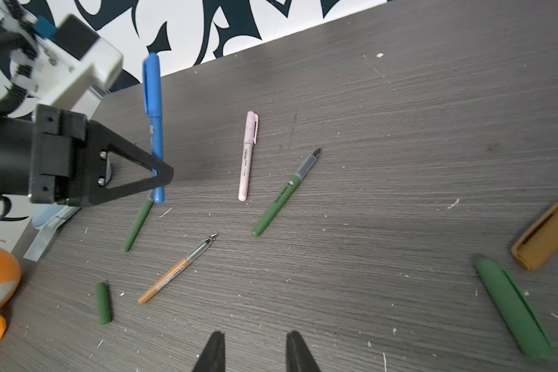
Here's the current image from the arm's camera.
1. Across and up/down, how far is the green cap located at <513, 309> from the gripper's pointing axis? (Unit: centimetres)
Right by 16.5 cm, then down by 4.2 cm.
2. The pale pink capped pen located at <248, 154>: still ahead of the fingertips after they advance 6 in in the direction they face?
Yes.
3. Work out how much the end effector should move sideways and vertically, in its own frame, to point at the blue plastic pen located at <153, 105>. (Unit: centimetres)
Left by 10.4 cm, then up by 6.0 cm.
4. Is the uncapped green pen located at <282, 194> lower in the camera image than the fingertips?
No.
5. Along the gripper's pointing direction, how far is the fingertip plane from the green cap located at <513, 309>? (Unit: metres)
0.053 m.
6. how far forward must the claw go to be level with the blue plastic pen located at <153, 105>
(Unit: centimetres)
18.6 cm.
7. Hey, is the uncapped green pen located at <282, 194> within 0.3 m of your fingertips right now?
Yes.
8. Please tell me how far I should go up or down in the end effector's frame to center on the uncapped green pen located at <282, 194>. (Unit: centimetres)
Down by 3.0 cm.
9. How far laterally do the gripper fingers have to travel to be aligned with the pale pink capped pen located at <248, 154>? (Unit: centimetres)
Left by 1.8 cm.
